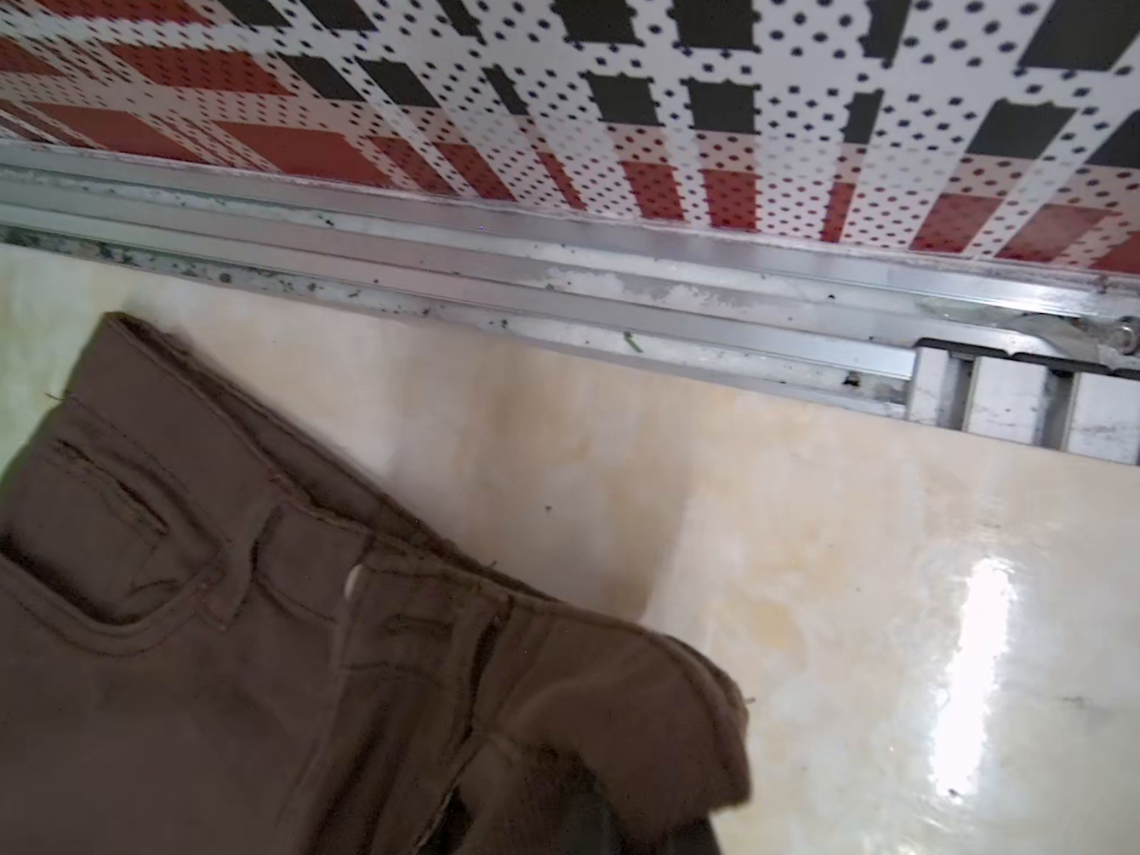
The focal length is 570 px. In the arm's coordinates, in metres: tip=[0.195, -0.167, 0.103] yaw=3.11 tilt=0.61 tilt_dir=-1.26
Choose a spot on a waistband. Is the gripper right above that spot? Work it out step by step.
Waistband: at (304, 558)
Going straight down, the gripper lands at: (700, 676)
Offset right in the picture ≈ -0.139 m
Offset up in the picture ≈ 0.036 m
Picture right, in the arm's axes = (cos(yaw), sin(yaw)) = (cos(3.11), sin(3.11)) = (-1.000, 0.032)
Picture up, in the arm's axes = (-sin(yaw), cos(yaw)) = (-0.032, -1.000)
Move = offset right × picture right + offset up × picture up = -0.139 × (-1.000, 0.032) + 0.036 × (-0.032, -1.000) = (0.138, -0.040) m
Goal = tip + move = (0.195, -0.167) + (0.138, -0.040) = (0.333, -0.207) m
Distance to move = √(0.138² + (-0.040)²) = 0.144 m
Lined up (within 0.02 m)? 0.144 ≥ 0.02, so no
